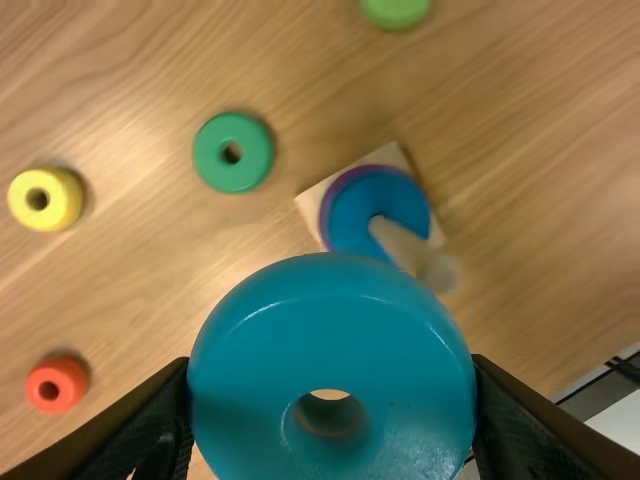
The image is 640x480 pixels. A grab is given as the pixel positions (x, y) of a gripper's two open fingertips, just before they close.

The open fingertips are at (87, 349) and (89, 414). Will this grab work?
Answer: No

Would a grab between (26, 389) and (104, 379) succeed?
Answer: Yes

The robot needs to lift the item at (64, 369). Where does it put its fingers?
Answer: [[37, 350], [91, 408]]

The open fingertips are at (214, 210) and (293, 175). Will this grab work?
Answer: No

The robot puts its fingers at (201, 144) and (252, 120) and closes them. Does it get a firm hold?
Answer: No

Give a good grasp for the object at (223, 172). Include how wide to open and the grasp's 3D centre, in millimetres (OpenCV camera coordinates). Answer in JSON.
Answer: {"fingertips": [[222, 205], [252, 102]], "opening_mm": 80, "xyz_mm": [-64, -62, 293]}

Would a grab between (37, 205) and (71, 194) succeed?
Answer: No

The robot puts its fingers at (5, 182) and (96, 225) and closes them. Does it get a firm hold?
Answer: Yes

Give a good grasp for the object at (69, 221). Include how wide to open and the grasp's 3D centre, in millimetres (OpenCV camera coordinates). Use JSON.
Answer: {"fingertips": [[47, 154], [61, 242]], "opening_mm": 68, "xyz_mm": [-205, -30, 295]}

